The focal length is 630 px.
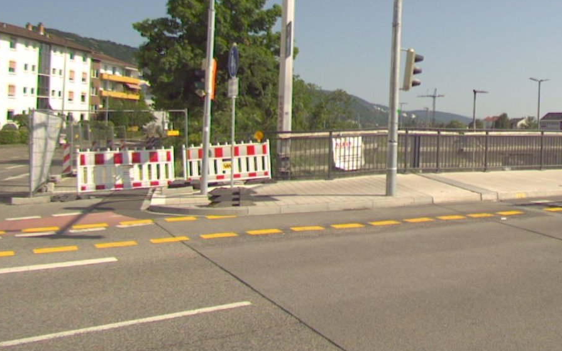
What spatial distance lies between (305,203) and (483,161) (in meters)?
9.29

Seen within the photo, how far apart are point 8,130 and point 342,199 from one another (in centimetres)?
7803

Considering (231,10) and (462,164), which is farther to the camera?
(231,10)

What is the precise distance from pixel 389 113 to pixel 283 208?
3186mm

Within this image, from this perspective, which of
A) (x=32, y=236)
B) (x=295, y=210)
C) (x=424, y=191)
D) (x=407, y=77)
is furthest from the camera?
(x=424, y=191)

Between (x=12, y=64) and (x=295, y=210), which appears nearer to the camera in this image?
(x=295, y=210)

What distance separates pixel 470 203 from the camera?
13.6 m

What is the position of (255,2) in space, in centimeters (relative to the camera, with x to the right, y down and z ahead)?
(-132, -911, 3411)

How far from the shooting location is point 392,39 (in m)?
13.3

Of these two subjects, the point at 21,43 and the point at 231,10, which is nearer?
the point at 231,10

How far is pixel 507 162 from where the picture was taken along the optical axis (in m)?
20.4

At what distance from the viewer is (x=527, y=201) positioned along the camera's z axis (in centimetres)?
1411

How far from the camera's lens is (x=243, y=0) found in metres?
33.7

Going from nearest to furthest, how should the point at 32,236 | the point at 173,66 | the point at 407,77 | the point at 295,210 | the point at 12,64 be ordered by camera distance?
the point at 32,236
the point at 295,210
the point at 407,77
the point at 173,66
the point at 12,64

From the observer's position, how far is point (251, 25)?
1343 inches

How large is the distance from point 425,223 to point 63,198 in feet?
32.8

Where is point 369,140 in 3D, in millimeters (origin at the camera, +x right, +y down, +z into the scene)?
(2634, -978, 18454)

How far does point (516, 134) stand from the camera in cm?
1899

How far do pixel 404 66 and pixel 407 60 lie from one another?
0.46 feet

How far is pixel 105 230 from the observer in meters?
10.7

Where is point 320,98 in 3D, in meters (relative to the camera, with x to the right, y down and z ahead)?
(1.73, -3.22, 27.14)

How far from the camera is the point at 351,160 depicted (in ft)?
60.4

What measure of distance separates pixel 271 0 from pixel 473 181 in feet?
67.6
